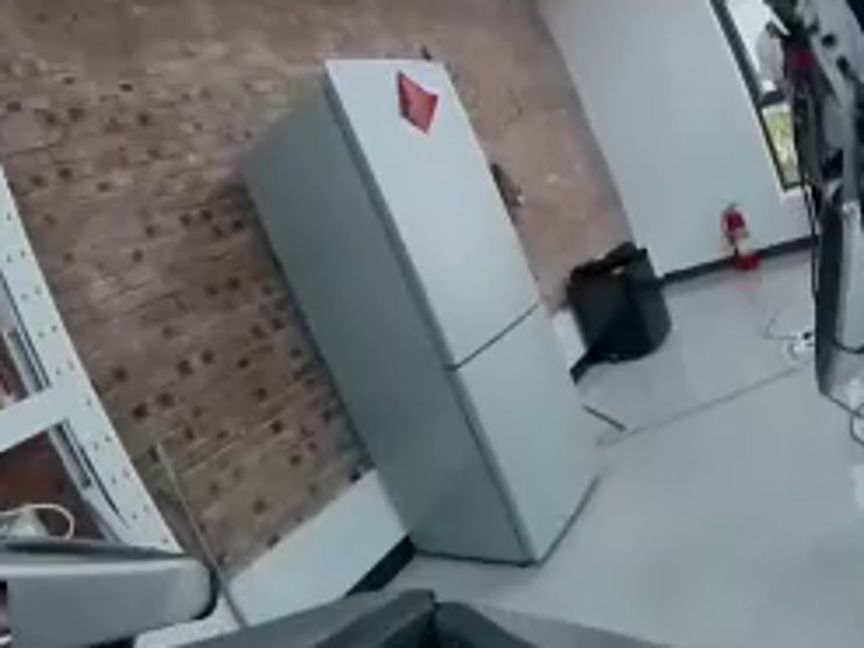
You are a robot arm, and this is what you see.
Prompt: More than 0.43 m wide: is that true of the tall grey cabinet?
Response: yes

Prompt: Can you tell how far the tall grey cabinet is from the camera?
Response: approximately 1.32 m

